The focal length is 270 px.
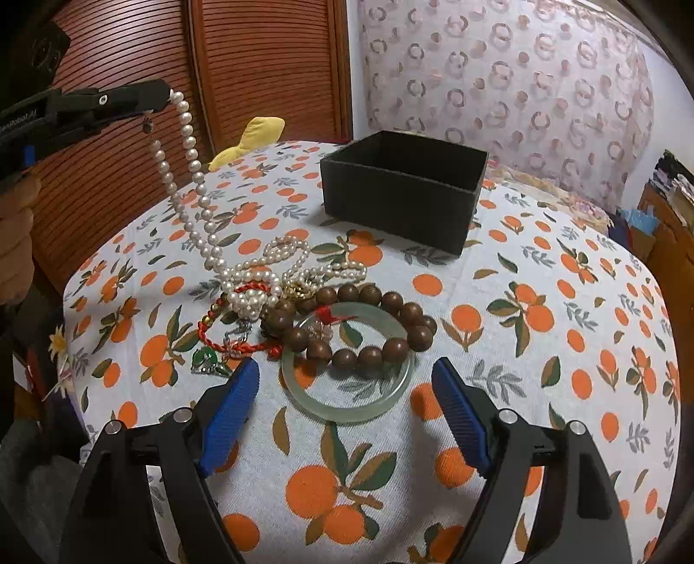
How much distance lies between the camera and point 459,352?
14.3 cm

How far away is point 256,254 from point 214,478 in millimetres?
170

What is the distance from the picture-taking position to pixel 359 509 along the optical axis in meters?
0.09

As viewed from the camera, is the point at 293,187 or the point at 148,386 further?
the point at 293,187

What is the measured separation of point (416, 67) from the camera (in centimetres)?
142.2

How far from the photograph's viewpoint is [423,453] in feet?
0.35

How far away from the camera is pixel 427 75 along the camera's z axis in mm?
1426

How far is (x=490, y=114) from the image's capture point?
1.38m

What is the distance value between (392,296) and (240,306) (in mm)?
93

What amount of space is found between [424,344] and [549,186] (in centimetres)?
133.4

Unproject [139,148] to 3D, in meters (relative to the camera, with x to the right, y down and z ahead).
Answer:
(-0.611, -0.428, 0.525)

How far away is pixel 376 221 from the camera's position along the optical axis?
0.715 ft

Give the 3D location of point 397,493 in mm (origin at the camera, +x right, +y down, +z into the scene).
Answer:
(24, 91, 95)

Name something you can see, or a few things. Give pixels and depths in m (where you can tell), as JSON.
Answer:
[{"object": "black box", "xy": [403, 191], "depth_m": 0.184}, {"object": "orange-print cloth", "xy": [541, 347], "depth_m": 0.137}, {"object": "green pendant", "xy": [204, 358], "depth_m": 0.148}, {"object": "jade bangle", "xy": [347, 390]}, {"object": "necklace", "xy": [198, 177]}, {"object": "brown bead bracelet", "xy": [359, 321]}]

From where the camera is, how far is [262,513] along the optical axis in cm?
8.8

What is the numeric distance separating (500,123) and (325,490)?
214.7 cm

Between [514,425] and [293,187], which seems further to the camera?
[293,187]

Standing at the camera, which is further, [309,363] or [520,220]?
[520,220]
